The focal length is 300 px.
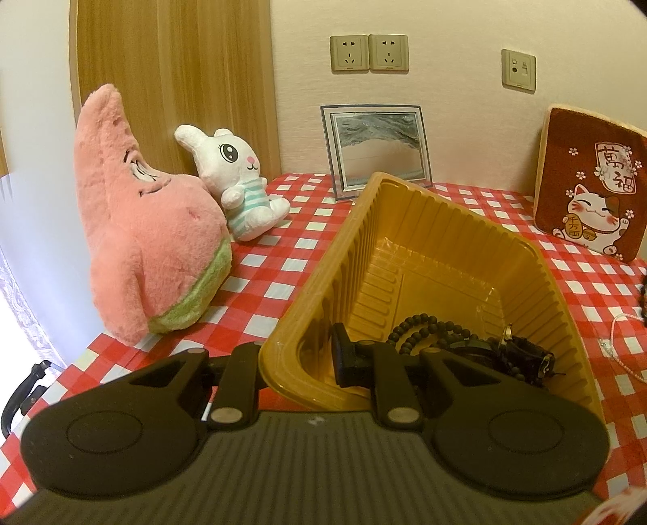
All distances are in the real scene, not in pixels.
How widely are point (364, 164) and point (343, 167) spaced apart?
43 millimetres

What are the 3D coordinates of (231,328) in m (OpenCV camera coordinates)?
(-0.081, 0.072, 0.281)

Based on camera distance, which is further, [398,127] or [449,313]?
[398,127]

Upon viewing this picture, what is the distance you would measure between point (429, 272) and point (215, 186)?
27.8 centimetres

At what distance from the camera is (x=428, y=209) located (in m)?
0.303

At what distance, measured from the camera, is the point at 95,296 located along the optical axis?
0.593 feet

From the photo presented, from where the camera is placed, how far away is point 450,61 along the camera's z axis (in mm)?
500

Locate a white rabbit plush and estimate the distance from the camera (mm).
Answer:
(235, 186), 382 mm

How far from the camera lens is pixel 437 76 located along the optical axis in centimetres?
52.8

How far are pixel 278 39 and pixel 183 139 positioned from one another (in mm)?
422

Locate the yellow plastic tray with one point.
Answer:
(404, 226)

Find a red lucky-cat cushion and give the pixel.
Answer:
(590, 194)

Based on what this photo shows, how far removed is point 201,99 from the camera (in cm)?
39.9

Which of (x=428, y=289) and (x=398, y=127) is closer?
(x=428, y=289)

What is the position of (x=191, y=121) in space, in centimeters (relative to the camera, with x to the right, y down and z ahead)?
(-18.4, -20.0, 39.0)

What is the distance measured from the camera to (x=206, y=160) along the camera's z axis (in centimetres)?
35.8

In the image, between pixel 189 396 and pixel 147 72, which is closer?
pixel 189 396

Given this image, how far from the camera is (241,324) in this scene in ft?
0.941

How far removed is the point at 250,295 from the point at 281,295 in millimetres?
35

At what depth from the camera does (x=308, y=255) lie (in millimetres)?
398

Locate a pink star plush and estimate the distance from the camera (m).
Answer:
(142, 226), 0.212 m
